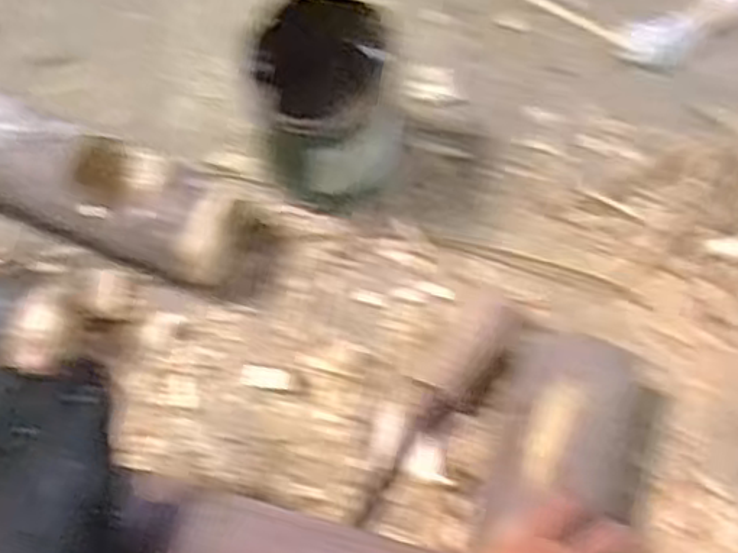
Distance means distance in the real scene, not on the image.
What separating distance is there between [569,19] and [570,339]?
28.6 cm

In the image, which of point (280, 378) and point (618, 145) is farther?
point (618, 145)

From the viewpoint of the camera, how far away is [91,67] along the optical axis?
0.719 metres

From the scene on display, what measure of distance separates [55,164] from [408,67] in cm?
26.8

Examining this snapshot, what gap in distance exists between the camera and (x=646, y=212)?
0.677 meters

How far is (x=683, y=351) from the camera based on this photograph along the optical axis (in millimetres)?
639

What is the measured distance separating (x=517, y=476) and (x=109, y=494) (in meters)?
0.235

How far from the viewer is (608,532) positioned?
505 millimetres

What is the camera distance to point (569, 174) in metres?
0.690

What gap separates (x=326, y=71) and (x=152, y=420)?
0.254 metres

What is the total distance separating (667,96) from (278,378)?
356 mm

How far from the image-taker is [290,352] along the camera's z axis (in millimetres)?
638

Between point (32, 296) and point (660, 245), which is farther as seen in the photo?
point (660, 245)

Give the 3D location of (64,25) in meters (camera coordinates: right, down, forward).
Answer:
(-0.236, -0.194, 0.734)

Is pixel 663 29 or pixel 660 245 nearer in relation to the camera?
pixel 660 245

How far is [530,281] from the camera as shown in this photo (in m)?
0.656

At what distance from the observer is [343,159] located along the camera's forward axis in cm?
63.3

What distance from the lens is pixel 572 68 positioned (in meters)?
0.723

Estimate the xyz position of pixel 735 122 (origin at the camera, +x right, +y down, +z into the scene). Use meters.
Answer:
(0.265, -0.111, 0.699)

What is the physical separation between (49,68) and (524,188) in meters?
0.363

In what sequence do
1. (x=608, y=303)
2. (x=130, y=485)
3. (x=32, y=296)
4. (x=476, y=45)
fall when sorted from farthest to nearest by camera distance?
(x=476, y=45)
(x=608, y=303)
(x=32, y=296)
(x=130, y=485)

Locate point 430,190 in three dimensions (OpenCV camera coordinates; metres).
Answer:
(0.043, -0.061, 0.677)

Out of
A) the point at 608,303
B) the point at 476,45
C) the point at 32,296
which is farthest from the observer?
the point at 476,45
